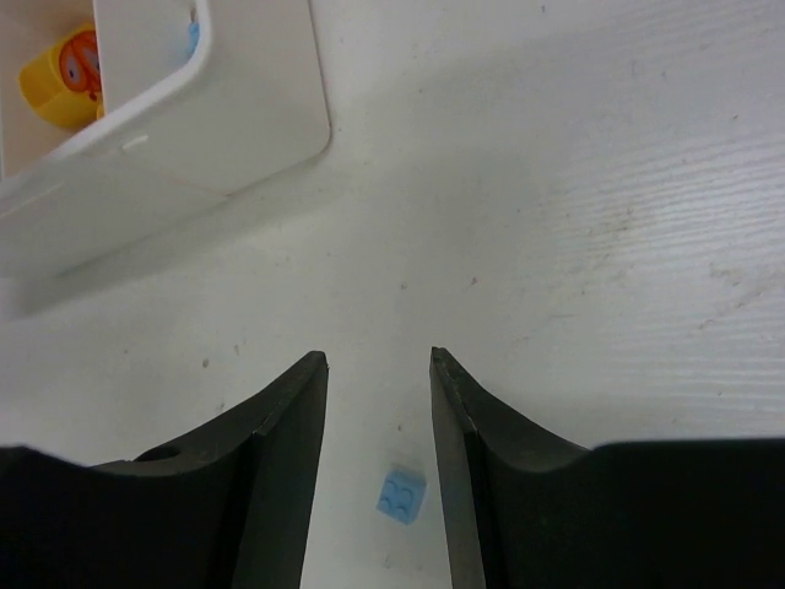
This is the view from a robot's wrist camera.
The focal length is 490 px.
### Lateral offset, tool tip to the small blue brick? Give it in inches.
0.3 inches to the right

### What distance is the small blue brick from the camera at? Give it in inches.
about 8.0 inches

